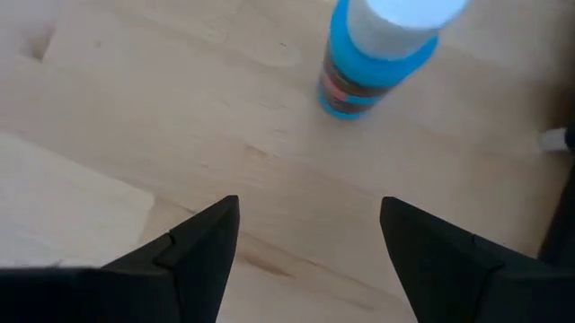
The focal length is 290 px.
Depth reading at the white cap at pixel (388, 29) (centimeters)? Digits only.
7.0

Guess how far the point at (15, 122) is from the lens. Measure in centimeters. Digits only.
17.4

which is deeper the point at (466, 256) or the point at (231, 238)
point at (231, 238)

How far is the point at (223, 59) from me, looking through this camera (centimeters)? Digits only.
16.9

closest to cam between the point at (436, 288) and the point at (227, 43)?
point at (436, 288)

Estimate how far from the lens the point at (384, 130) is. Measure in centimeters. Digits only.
16.4

